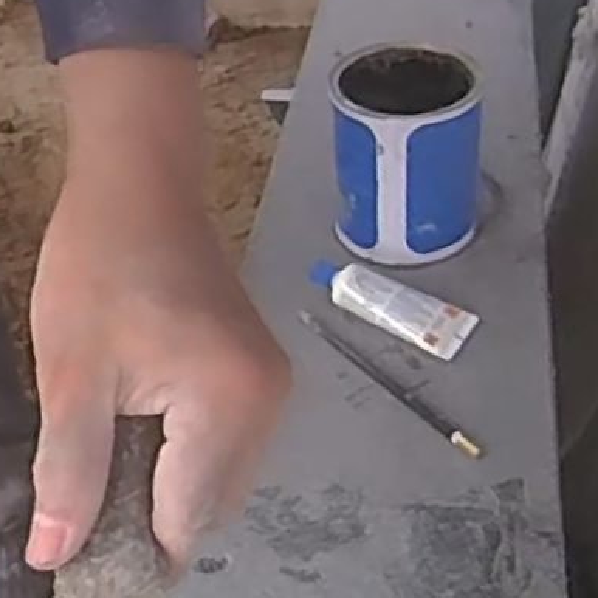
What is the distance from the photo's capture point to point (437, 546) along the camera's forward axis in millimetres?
541

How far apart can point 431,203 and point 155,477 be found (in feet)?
1.36

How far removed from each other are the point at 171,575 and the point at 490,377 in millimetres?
351

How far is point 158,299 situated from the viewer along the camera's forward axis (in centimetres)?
30.2

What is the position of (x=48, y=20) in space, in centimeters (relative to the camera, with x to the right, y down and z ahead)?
(-8.4, -9.3, 34.1)

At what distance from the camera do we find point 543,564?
1.749ft

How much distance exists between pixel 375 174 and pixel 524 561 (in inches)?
10.51

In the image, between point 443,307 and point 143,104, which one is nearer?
point 143,104

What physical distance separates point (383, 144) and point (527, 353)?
0.529ft

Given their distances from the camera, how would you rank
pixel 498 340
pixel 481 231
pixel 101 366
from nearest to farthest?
pixel 101 366 < pixel 498 340 < pixel 481 231

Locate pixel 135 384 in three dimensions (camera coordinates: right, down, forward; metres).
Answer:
(-0.050, 0.026, 0.309)

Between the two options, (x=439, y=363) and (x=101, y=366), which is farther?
(x=439, y=363)

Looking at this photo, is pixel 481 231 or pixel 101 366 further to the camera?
pixel 481 231

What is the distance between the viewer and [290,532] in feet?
1.81

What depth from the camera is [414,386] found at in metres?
0.62

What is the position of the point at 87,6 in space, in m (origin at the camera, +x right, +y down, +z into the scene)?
(-0.067, -0.092, 0.320)

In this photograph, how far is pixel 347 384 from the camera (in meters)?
0.63

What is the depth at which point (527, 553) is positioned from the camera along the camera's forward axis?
0.54 metres

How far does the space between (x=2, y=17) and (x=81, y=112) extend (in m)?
1.06

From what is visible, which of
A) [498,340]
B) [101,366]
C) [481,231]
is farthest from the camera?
[481,231]

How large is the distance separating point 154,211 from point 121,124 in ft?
0.10

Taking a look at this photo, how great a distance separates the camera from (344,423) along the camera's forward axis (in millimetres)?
609

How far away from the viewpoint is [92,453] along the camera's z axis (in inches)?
12.17
